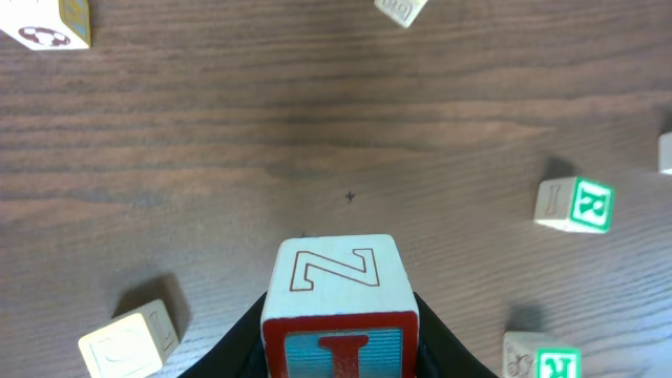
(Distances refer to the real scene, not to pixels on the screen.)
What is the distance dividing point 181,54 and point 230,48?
0.030 m

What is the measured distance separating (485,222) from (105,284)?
0.778ft

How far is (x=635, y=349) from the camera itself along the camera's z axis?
0.241 meters

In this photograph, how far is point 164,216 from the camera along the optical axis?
0.651ft

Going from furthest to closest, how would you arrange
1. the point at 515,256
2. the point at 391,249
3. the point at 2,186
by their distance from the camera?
the point at 515,256 → the point at 2,186 → the point at 391,249

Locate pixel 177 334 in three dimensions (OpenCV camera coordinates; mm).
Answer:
(-92, 83, 194)

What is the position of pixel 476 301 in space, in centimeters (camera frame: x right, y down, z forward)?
(9.1, 7.5, 22.5)

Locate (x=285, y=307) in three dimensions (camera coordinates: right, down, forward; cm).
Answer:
(-1.1, 2.4, 6.8)

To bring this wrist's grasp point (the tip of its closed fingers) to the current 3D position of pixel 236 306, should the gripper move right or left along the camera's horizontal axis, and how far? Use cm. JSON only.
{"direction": "left", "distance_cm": 5.9}

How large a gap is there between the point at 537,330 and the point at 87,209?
29.4 centimetres

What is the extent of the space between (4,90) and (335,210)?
0.657 feet

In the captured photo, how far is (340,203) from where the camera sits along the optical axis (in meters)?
0.216

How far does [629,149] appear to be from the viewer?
0.840 ft

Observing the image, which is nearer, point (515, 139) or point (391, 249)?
point (391, 249)

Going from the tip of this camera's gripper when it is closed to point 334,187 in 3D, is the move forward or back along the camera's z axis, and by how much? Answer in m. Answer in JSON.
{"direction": "forward", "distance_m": 0.121}

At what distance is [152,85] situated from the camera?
20.4 centimetres

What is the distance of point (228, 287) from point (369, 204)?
9.9cm

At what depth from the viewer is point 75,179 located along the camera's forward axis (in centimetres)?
19.2

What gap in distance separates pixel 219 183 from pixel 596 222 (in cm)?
23.5

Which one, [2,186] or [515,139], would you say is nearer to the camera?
[2,186]

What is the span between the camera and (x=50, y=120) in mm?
193

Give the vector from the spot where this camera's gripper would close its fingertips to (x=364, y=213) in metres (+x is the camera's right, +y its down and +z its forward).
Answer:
(0.018, -0.018, 0.123)

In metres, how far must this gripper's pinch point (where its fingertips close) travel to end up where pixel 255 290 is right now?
0.121

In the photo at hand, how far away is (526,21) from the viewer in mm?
252

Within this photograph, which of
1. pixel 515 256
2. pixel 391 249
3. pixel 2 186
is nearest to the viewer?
pixel 391 249

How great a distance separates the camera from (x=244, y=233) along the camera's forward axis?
20.5cm

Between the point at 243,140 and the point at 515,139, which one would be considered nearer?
the point at 243,140
